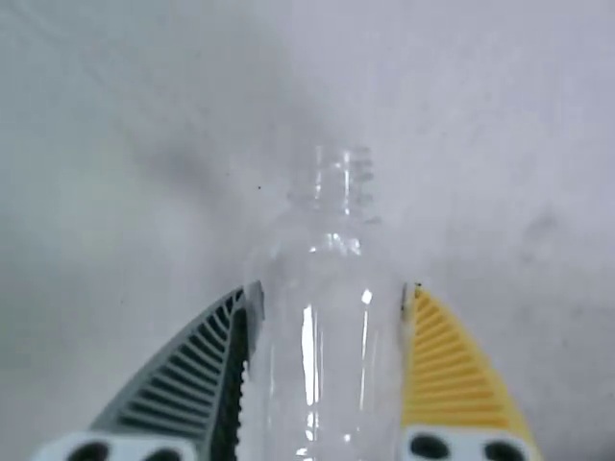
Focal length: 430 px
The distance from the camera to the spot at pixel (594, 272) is 17 cm.
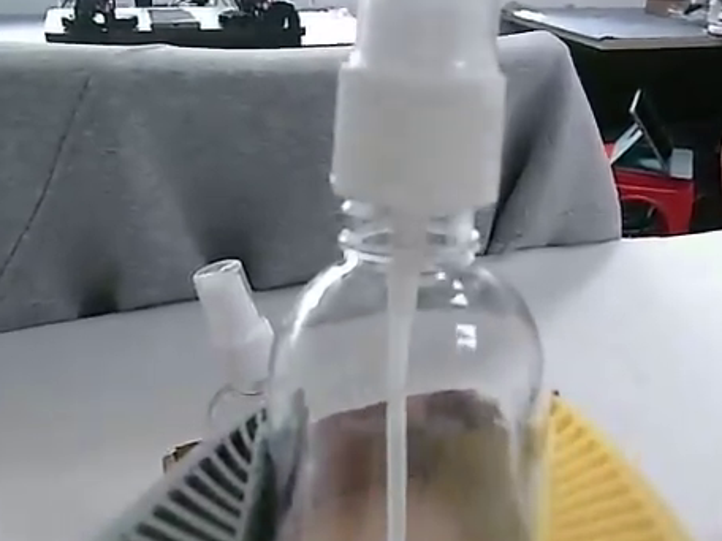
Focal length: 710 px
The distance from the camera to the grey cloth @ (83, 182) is 43 cm.
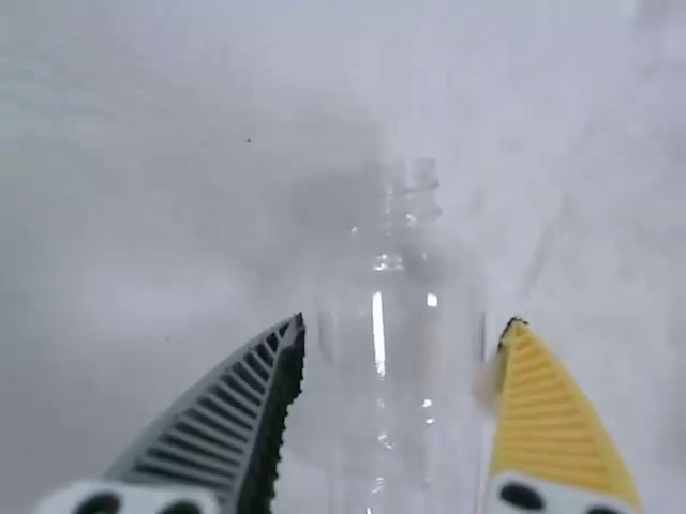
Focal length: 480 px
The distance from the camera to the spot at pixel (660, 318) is 14 cm.
